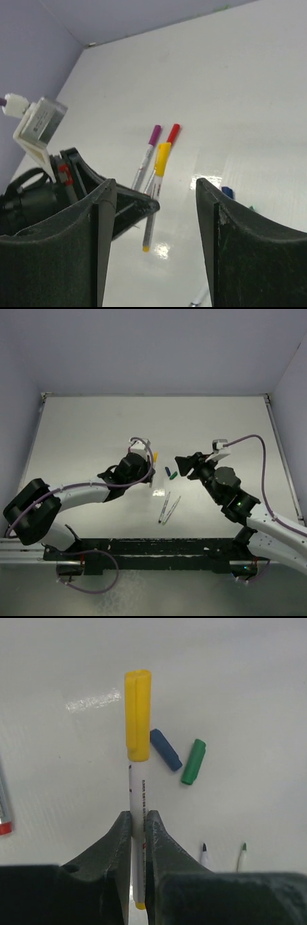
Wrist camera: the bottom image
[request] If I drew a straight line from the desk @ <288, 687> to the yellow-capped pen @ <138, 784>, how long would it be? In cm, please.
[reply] 26.1 cm
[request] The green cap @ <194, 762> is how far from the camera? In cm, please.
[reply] 23.9 cm
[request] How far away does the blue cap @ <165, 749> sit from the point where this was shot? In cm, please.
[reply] 23.1 cm
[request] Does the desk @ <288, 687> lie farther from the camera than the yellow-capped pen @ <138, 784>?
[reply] yes
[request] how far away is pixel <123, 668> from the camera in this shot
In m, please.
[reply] 0.236 m
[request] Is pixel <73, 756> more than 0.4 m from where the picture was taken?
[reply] no
